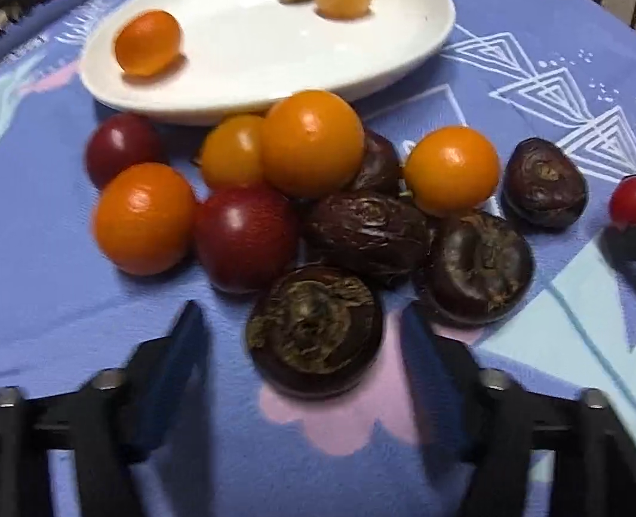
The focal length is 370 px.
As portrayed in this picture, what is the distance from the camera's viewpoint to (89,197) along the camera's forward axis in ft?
0.53

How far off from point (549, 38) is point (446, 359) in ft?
0.94

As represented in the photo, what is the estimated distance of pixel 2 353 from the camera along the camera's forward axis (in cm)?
12.2

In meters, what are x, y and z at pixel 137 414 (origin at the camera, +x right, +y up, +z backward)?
(-0.039, -0.035, -0.068)

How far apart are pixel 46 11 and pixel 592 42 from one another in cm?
64.5

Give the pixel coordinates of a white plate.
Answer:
[402, 57]

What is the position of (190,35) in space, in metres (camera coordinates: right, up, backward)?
(-0.094, 0.163, -0.224)

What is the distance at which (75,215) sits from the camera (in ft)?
0.52

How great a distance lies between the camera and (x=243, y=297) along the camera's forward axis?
0.439 feet

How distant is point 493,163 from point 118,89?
0.672 ft

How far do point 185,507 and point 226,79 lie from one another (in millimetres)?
212

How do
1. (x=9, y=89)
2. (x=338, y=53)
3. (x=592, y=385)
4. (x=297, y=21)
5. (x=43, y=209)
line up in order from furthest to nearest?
(x=9, y=89), (x=297, y=21), (x=338, y=53), (x=43, y=209), (x=592, y=385)

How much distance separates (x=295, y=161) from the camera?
0.11 m

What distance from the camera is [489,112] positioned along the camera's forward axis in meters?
0.17

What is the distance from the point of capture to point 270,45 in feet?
0.68

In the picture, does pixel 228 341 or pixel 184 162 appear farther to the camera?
pixel 184 162

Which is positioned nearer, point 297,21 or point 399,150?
point 399,150

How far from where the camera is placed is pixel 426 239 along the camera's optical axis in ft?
0.37
